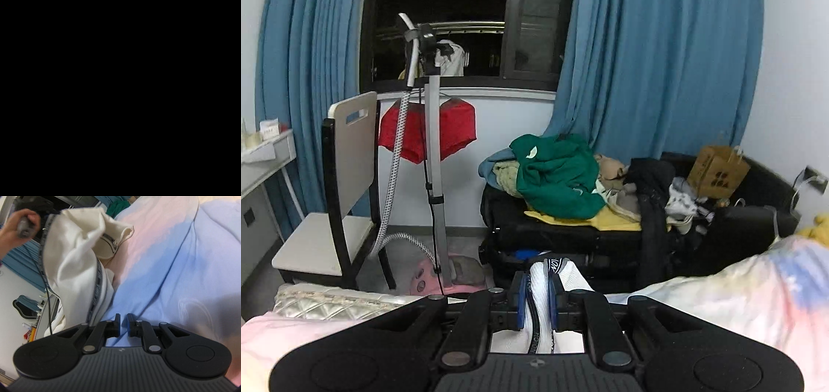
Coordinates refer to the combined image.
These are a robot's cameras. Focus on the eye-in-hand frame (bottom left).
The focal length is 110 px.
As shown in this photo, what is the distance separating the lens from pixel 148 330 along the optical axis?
7.8 cm

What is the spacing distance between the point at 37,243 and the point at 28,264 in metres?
0.404

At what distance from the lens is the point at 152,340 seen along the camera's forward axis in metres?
0.063

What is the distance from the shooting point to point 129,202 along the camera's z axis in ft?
3.656

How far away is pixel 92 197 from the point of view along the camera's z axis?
1.249m

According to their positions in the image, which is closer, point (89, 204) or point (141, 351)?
point (141, 351)

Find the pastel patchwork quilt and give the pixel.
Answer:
(173, 264)

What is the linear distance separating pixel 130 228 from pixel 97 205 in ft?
5.080

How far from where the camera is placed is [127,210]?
1.288ft

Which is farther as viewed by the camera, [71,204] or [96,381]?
[71,204]

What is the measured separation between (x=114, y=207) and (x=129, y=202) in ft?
0.804

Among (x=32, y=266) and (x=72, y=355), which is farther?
(x=32, y=266)

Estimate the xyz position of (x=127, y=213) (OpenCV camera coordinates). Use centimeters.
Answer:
(2.0, -31.3, 37.6)

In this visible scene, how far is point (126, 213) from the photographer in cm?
38.5

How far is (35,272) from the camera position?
1531mm

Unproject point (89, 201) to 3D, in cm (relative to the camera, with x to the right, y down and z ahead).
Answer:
(-53.0, -142.3, 128.9)

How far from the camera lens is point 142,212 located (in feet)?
1.026

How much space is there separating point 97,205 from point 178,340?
6.073 ft
